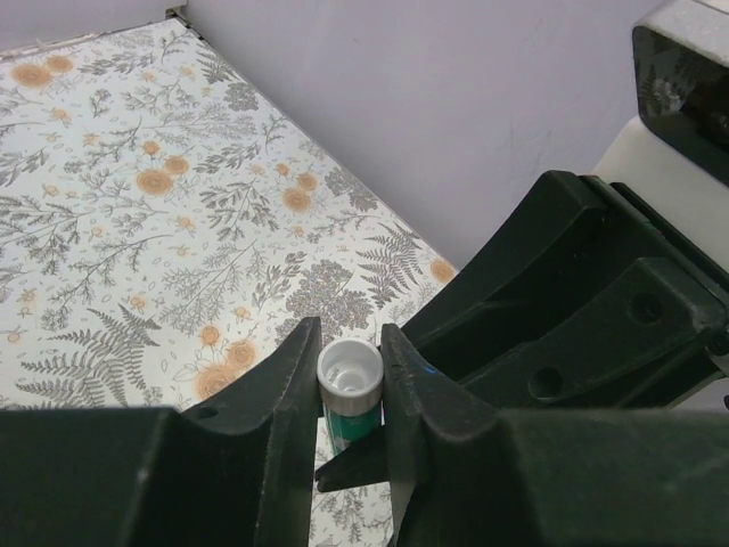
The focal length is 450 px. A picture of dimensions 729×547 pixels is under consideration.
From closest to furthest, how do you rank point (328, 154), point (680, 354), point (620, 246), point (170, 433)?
point (170, 433), point (680, 354), point (620, 246), point (328, 154)

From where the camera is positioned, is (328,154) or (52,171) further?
(328,154)

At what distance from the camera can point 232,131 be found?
25.03 inches

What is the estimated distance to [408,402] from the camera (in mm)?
81

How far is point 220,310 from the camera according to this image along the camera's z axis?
1.632 ft

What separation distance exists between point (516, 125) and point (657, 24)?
478 mm

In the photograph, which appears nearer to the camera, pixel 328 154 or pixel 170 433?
pixel 170 433

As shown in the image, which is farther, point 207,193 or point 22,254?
point 207,193

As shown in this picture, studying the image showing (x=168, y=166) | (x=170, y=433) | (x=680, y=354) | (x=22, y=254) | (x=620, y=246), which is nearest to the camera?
(x=170, y=433)

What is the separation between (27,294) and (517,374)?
0.467 meters

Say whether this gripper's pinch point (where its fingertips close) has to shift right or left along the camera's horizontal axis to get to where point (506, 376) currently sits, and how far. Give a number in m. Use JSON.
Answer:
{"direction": "right", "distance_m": 0.046}

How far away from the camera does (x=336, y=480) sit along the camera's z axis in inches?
5.81

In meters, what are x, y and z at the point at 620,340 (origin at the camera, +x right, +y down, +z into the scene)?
(0.070, 0.016, 0.116)

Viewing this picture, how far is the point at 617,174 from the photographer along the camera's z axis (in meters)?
0.146

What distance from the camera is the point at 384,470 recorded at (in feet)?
0.258

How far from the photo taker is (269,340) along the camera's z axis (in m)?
0.505

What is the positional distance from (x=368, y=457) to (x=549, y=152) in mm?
514

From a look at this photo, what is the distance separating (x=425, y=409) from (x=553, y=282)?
9.4cm

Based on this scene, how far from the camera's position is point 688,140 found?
0.410 feet

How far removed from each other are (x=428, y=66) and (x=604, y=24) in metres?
0.200

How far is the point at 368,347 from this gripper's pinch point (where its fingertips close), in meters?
0.023

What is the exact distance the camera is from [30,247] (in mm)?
446

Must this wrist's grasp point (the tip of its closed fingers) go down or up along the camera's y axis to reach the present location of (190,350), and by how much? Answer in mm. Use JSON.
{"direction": "down", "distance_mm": 57}

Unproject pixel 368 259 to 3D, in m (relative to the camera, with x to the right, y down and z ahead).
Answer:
(0.018, -0.026, 0.624)

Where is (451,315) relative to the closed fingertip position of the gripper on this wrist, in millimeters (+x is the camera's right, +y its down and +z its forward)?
(34, -5, 2)

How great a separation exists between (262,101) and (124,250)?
1.101 feet

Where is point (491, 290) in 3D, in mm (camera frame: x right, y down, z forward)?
(45, 4, 147)
